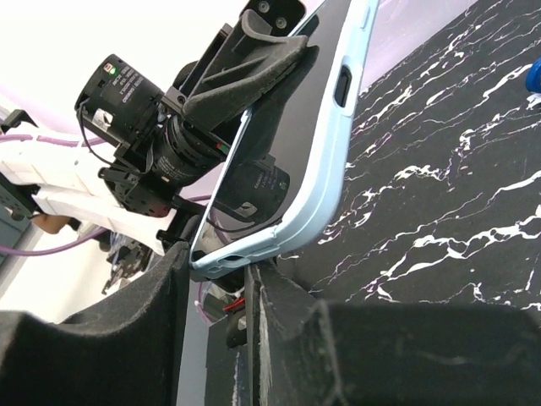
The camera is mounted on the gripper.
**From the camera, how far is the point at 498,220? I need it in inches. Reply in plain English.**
The distance from the camera to the point at 498,220 is 13.3 inches.

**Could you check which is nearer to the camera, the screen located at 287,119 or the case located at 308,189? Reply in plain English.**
In the depth comparison of the screen located at 287,119 and the case located at 308,189, the closer one is the case.

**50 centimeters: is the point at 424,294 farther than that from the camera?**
no

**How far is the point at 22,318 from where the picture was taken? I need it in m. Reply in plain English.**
The camera sees the point at 22,318 at a depth of 0.035 meters.

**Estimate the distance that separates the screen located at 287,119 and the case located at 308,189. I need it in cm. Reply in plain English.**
Between the screen located at 287,119 and the case located at 308,189, the distance is 5.0 centimeters.

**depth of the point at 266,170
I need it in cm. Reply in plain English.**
The depth of the point at 266,170 is 12.2 centimeters.

